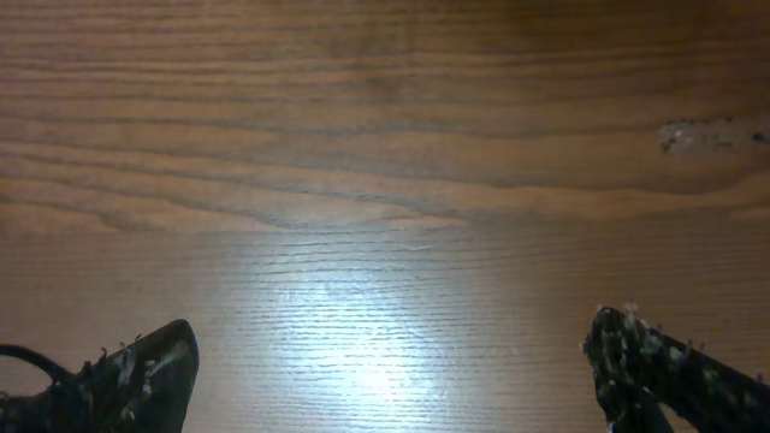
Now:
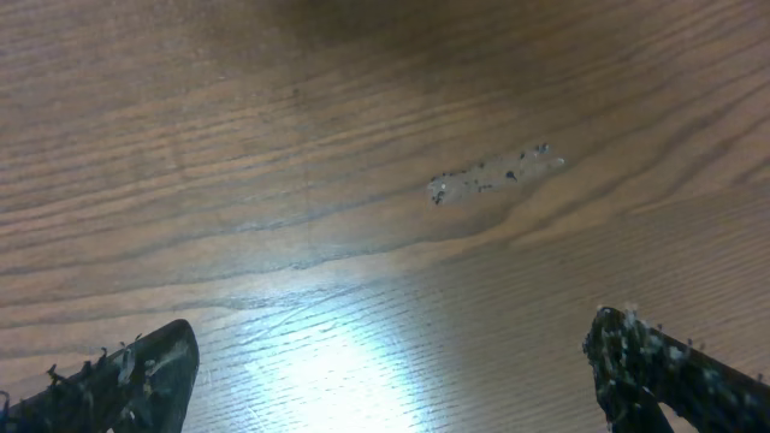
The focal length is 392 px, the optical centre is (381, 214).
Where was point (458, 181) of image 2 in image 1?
[697, 131]
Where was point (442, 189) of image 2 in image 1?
[675, 136]
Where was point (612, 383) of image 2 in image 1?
on the gripper
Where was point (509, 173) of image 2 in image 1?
[757, 135]
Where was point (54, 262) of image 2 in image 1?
[261, 124]
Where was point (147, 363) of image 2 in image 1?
on the gripper
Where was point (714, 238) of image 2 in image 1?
out of view
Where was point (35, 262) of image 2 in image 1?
[243, 119]
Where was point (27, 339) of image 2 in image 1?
[216, 195]
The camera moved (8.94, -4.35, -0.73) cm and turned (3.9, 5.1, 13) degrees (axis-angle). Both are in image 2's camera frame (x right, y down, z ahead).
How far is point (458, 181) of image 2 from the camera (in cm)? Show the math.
In image 1: (697, 131)
Lens distortion: small
Corrected for the turn = (697, 131) rotated by (-3.9, -5.1, -13) degrees = (618, 103)
Shift in x = 618 - 458 = 160 px
Pixels from centre = 618 - 381 = 237 px
Depth = (focal length * move right - pixels from centre * move ahead) / shift = (392 * 8.94 - 237 * (-0.73)) / 160 = (3504.48 - (-173.01)) / 160 = 3677.49 / 160 = 23.0 cm
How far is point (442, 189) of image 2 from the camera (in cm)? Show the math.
In image 1: (675, 136)
Lens distortion: small
Corrected for the turn = (675, 136) rotated by (-3.9, -5.1, -13) degrees = (600, 111)
Shift in x = 600 - 442 = 158 px
Pixels from centre = 600 - 381 = 219 px
Depth = (focal length * move right - pixels from centre * move ahead) / shift = (392 * 8.94 - 219 * (-0.73)) / 158 = (3504.48 - (-159.87)) / 158 = 3664.35 / 158 = 23.2 cm
